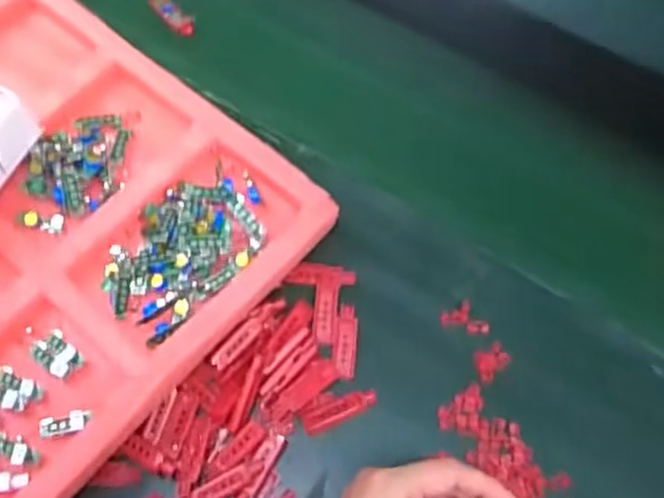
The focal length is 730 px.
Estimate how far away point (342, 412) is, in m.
0.509
